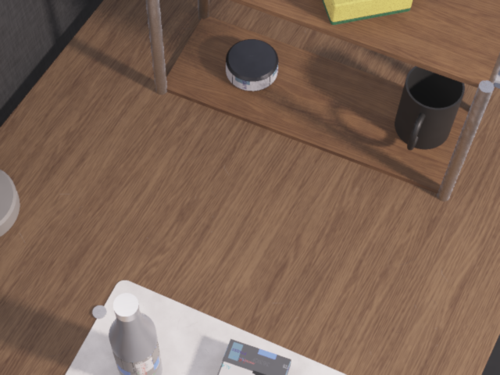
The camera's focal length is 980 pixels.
Q: distance from camera to the can at (251, 65), in meters? Format: JSON
A: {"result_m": 1.57}
Q: What is the true 3D distance from the mug at (423, 119) to point (151, 99), in meters? Format: JSON
A: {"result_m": 0.44}
Q: Along the viewing direction, how far away is the mug at (423, 119), in meters? Format: JSON
A: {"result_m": 1.45}
Q: How much deeper does point (212, 65) sit in the image than the bottle at (133, 339), in meters? Format: JSON
A: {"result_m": 0.41}
Q: Could you tell me how far apart the can at (251, 65) and the bottle at (133, 339) really are, in meters? Format: JSON
A: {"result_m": 0.55}
Q: How far is the coin at (99, 312) from where the picture was taken, in meters? Format: JSON
A: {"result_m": 1.40}
Q: What depth would a depth sensor at the camera report for point (316, 73), in meters? Format: JSON
A: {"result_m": 1.61}
